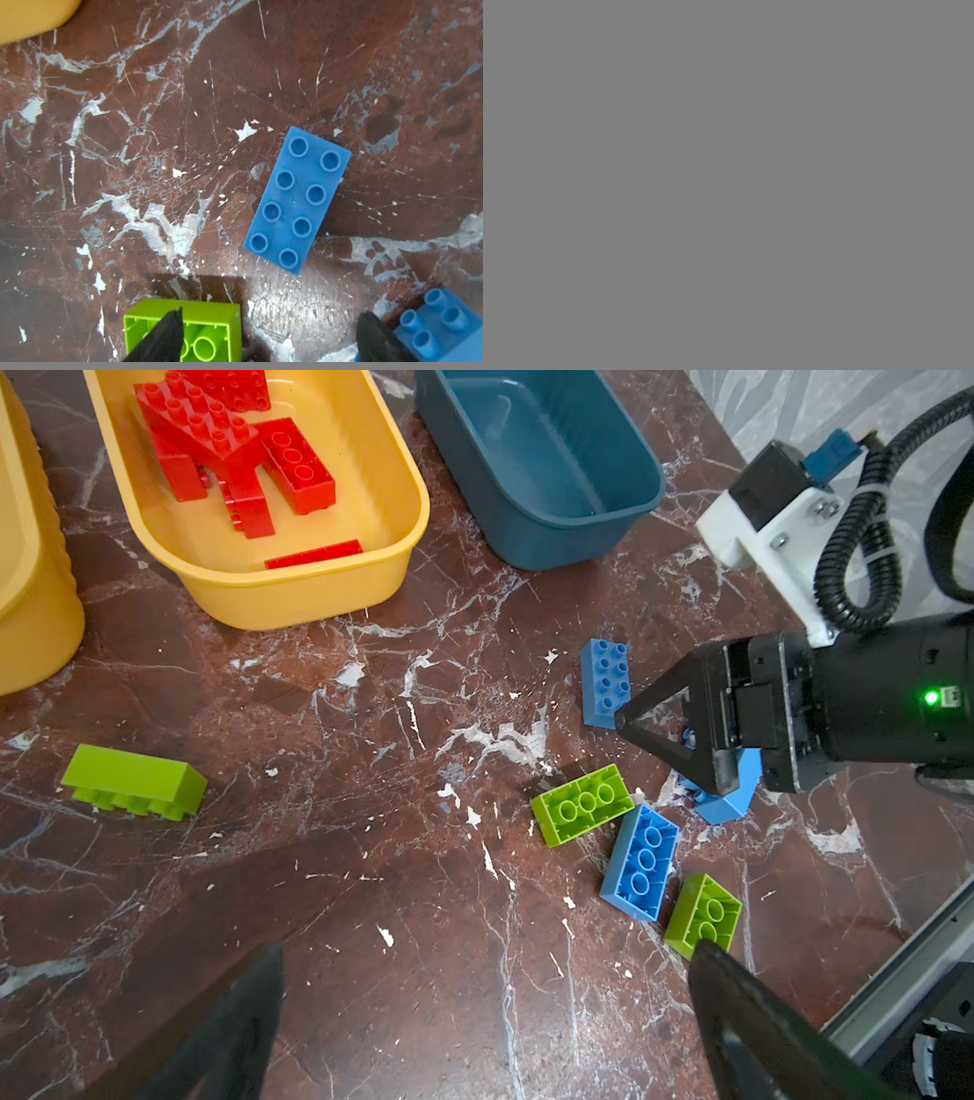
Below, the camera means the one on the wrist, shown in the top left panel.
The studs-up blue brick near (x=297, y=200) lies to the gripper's right.
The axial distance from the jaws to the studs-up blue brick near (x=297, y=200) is 0.042 m.
